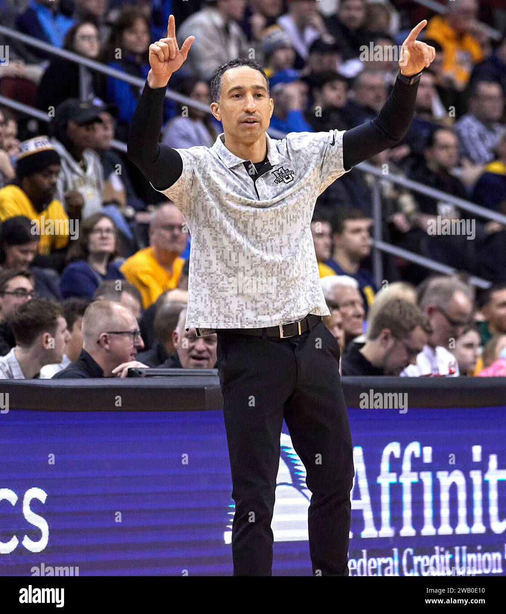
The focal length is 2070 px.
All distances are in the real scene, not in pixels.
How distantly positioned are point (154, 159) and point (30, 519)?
233 centimetres

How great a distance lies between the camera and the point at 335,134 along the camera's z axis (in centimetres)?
712

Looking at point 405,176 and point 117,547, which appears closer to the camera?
point 117,547

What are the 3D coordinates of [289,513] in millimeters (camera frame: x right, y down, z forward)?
(154, 881, 8844)

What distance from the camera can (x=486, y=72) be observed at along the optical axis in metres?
24.1

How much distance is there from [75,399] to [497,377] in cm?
209

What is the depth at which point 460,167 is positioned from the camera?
22.1m

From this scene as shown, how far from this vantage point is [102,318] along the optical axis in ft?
33.9

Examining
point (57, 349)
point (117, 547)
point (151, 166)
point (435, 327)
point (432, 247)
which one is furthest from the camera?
point (432, 247)

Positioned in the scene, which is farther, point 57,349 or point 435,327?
point 435,327

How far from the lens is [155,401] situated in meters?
8.65

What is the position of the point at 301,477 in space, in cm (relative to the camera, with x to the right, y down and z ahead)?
(21, 73, 888)

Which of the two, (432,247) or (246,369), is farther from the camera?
(432,247)

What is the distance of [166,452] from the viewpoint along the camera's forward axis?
343 inches

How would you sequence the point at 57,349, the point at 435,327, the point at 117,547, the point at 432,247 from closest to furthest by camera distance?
the point at 117,547 → the point at 57,349 → the point at 435,327 → the point at 432,247

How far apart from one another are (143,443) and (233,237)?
2126 mm

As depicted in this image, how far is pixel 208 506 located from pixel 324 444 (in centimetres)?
210

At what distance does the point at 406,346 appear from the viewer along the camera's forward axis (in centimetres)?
1176

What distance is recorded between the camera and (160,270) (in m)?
15.0

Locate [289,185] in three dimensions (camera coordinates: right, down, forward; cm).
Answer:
(12, -41, 692)

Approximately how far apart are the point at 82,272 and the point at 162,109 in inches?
301

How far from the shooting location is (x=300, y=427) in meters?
6.85

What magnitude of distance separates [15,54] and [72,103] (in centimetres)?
331
